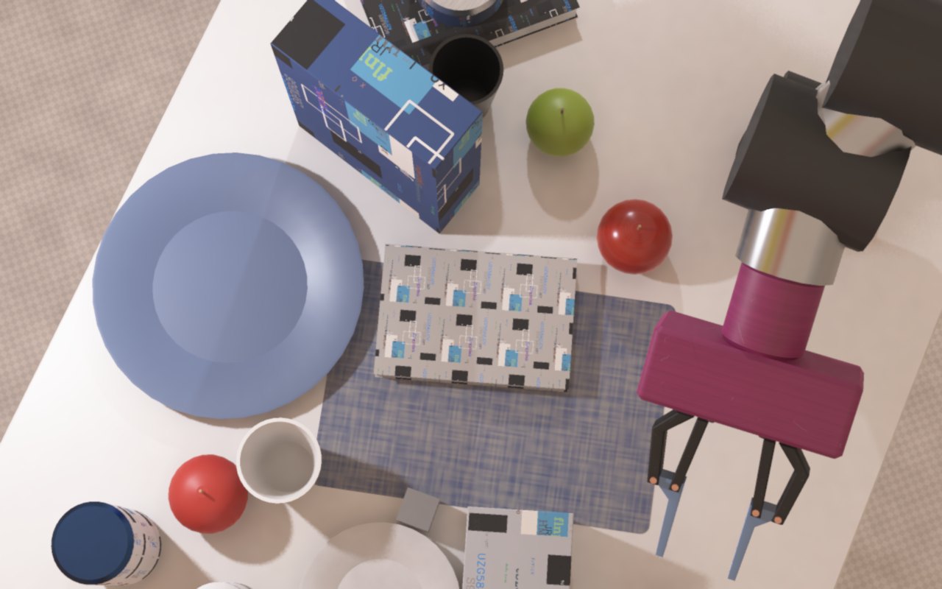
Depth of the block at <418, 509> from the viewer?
132 cm.

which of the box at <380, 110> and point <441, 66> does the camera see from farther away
Point <441, 66>.

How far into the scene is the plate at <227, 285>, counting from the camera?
138 cm.

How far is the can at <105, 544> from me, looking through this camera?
122 cm.

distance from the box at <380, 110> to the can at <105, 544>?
41 cm.

